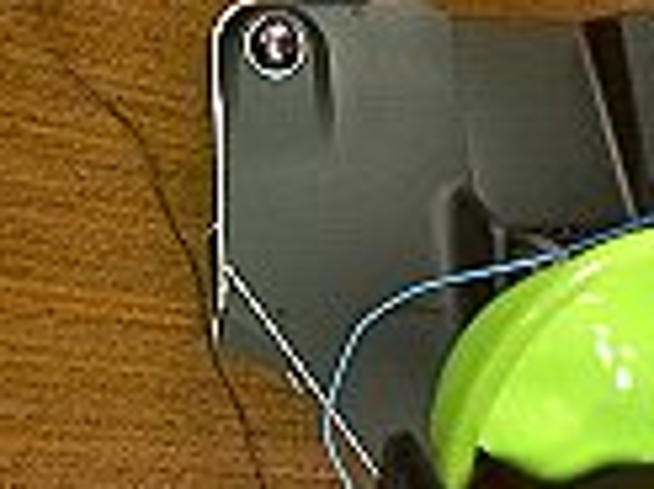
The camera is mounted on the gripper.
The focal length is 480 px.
(1) What's the distance from my viewpoint to point x=204, y=332?
(a) 2246 mm
(b) 1226 mm
(c) 669 mm
Solution: c
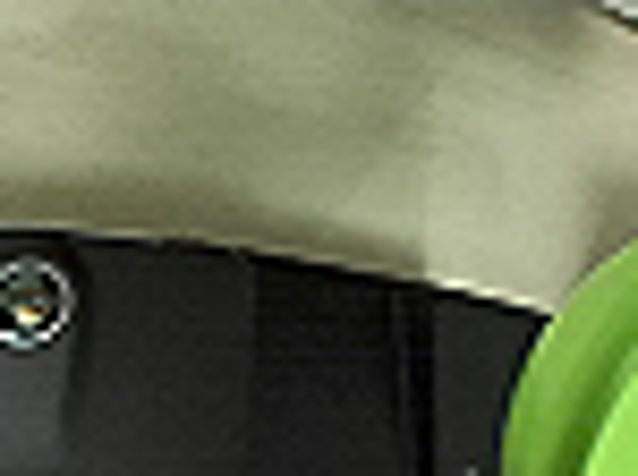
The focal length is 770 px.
(2) What's the distance from my viewpoint to point x=336, y=72?
(a) 2064 mm
(b) 251 mm
(c) 1023 mm
(d) 507 mm
Solution: c
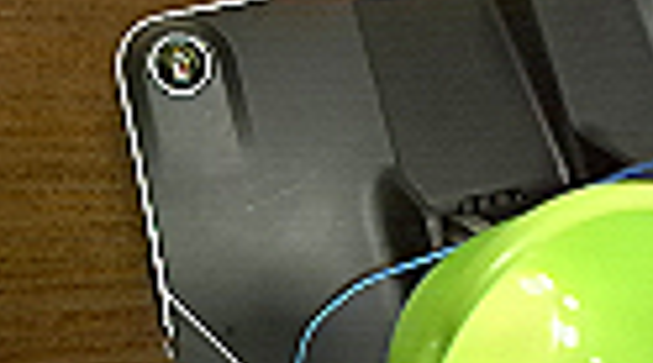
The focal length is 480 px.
(3) What's the distance from my viewpoint to point x=323, y=265?
(a) 288 mm
(b) 408 mm
Solution: b
